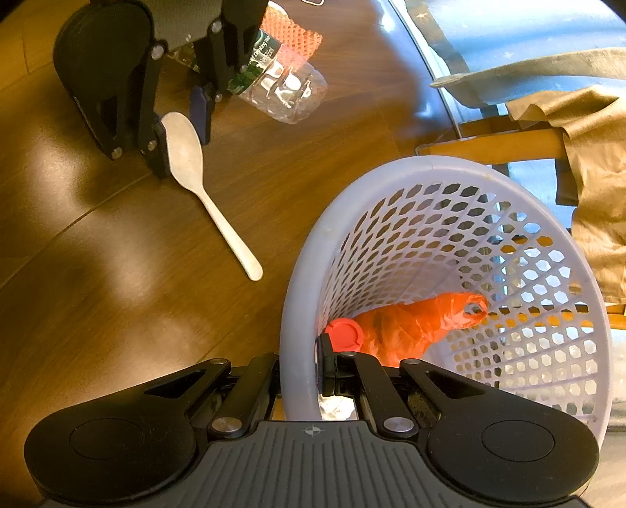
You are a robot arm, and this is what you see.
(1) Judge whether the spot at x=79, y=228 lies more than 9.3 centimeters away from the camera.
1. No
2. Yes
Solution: 2.
